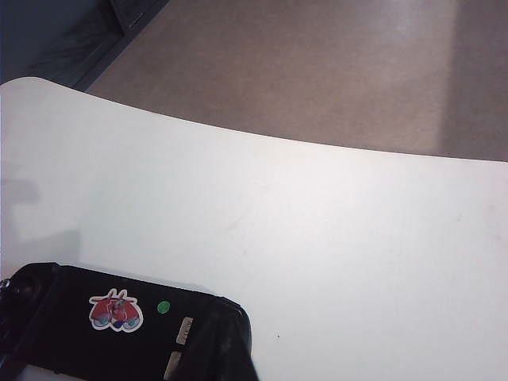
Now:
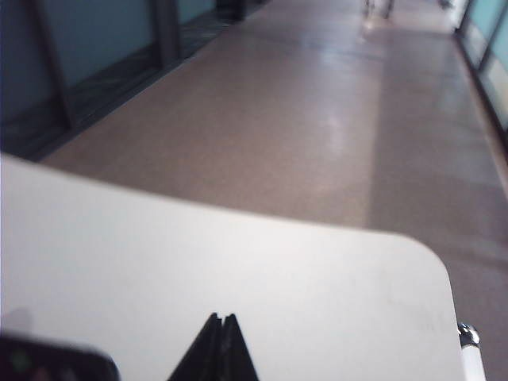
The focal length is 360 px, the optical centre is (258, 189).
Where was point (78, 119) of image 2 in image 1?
[129, 23]
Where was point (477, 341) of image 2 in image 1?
out of view
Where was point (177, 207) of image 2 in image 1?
[265, 143]
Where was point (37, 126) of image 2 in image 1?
[92, 36]
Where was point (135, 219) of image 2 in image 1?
[226, 158]
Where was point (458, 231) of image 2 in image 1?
out of view
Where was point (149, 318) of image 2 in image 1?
[259, 259]
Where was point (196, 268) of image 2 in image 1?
[294, 209]
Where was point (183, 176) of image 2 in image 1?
[242, 79]
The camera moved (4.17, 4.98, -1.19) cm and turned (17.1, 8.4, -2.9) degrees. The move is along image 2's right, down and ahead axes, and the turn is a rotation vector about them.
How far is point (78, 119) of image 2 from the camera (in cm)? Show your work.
Match in image 1: (129, 23)
Lens distortion: small
With the camera's turn undone = (129, 23) rotated by (-17.1, -8.4, 2.9) degrees = (86, 127)
Parallax in x = 86 - 78 = 8 px, too small to triangulate
Depth: about 175.9 cm
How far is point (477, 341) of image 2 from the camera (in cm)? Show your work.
Match in image 1: out of view, so can't triangulate
Depth: about 55.6 cm
